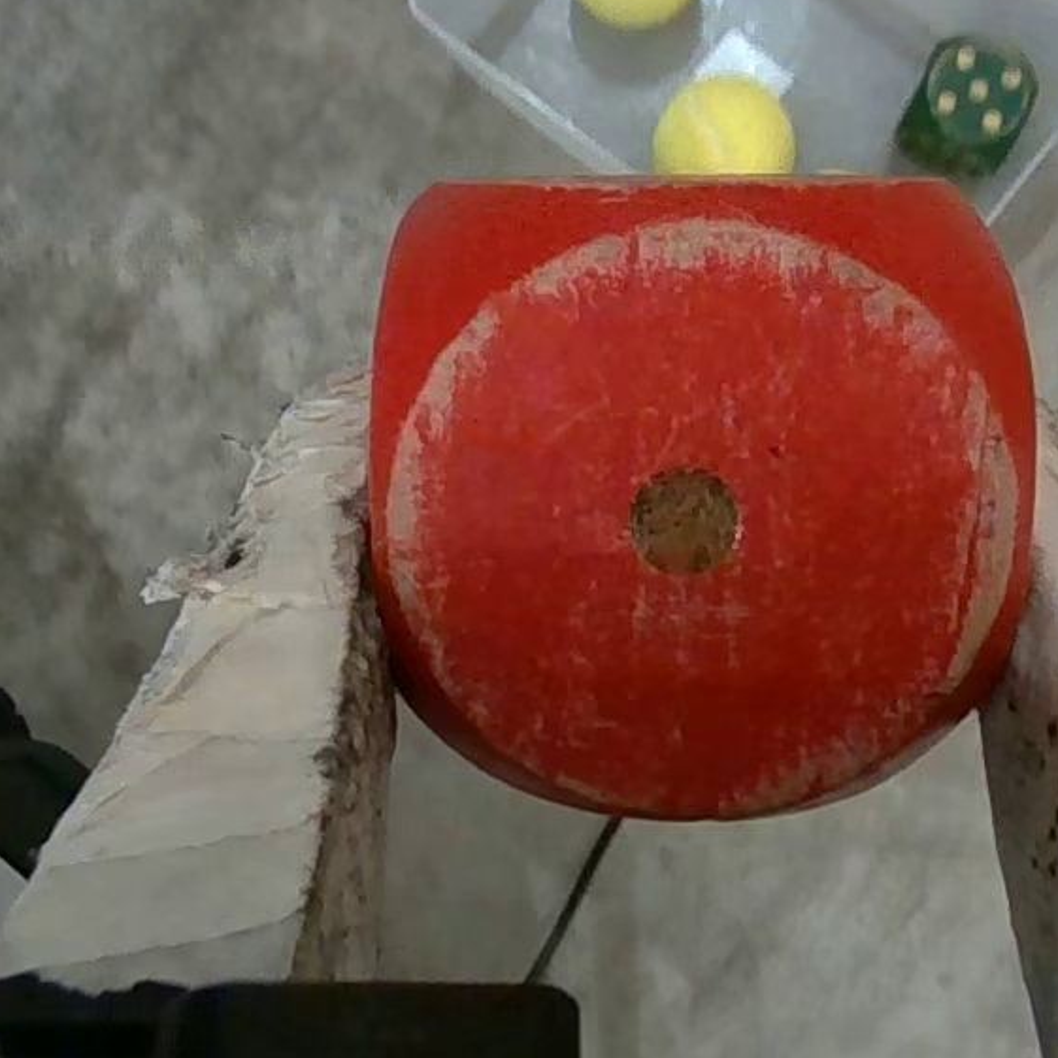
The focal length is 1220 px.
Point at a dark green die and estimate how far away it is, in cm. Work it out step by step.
Location: (966, 117)
Edges: (919, 83), (1019, 132)
Size in pixels = √((1019 - 919)² + (132 - 83)²) = 111 px
Real size ≈ 4.9 cm
Distance from the camera = focal length × real size / size in pixels = 1220 × 4.9 / 111 = 53.9 cm
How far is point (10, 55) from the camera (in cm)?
61.9
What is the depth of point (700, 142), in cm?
53.9
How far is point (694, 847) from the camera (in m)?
0.583
